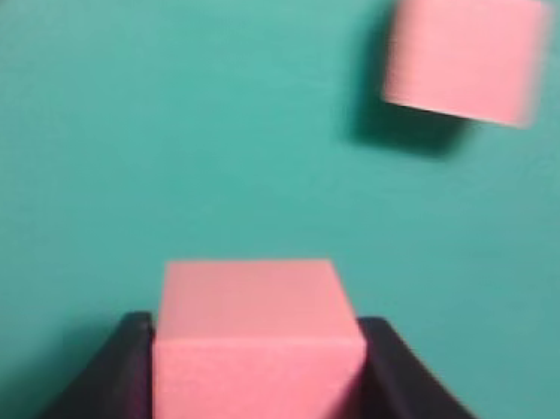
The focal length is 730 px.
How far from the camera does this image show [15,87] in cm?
20.0

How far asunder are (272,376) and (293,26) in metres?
0.116

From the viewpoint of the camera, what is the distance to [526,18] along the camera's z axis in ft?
0.534

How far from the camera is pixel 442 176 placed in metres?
0.206

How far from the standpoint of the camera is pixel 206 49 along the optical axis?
19.7 centimetres

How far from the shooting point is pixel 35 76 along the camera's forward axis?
7.83 inches

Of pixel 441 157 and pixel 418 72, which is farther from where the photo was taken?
pixel 441 157

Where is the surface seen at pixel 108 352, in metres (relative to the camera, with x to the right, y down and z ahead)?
(-0.023, 0.019, 0.101)

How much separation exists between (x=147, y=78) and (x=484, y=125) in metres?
0.094

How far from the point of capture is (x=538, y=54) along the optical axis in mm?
195

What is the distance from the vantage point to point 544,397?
0.224 metres

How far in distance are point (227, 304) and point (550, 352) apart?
13.9 cm

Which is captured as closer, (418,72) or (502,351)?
(418,72)

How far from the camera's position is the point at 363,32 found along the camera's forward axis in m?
0.195

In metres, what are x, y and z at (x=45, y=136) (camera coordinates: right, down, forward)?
(-0.066, -0.021, 0.204)

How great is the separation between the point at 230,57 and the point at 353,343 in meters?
0.113

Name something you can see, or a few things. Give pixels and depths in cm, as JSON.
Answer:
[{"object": "cube", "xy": [254, 394], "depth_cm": 10.5}]
